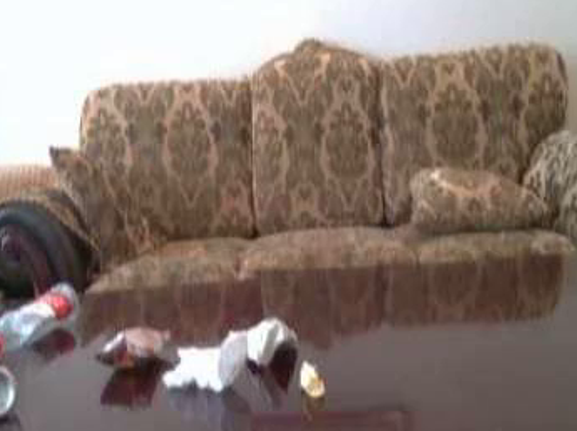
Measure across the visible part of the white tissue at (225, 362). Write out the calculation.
Real size ≈ 20.6 cm
Opposite edges: (164, 383), (295, 338)
Size in the image = √((295 − 164)² + (383 − 338)²) = 139 px
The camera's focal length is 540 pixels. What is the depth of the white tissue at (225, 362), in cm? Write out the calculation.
Depth = focal length × real size ÷ size in the image = 540 × 20.6 ÷ 139 = 80.0 cm
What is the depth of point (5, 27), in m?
2.54
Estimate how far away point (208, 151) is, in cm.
226.3
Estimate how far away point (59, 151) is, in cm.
186.4
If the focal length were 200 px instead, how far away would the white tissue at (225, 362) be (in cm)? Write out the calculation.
Depth = focal length × real size ÷ size in the image = 200 × 20.6 ÷ 139 = 29.6 cm
